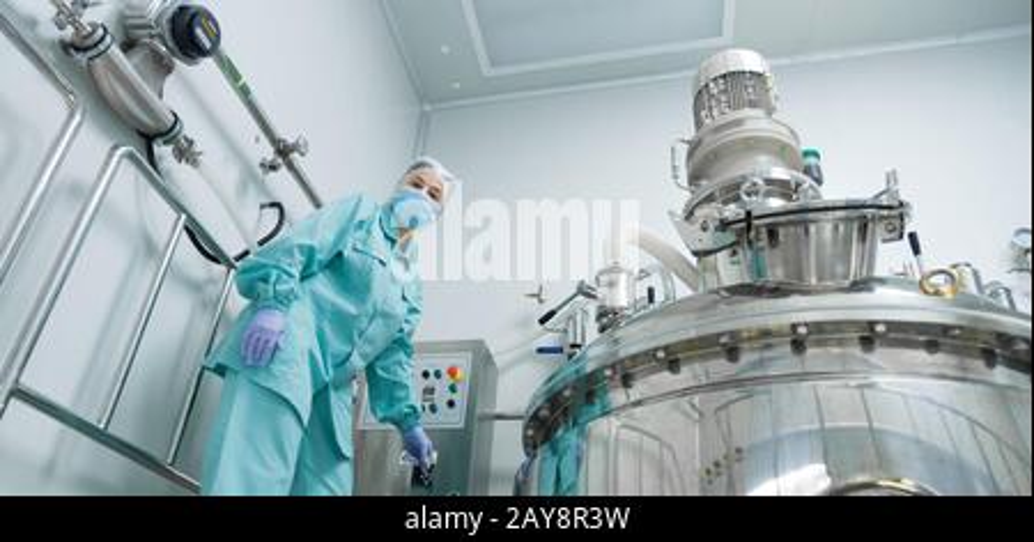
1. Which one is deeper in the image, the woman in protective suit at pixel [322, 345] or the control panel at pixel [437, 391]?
control panel
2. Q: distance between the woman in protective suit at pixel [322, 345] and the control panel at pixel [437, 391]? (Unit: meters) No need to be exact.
0.9
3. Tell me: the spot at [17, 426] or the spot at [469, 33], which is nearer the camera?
spot at [17, 426]
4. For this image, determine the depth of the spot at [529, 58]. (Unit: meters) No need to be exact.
4.7
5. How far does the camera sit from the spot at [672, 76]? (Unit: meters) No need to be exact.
4.7
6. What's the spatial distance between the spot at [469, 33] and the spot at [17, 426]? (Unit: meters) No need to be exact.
3.0
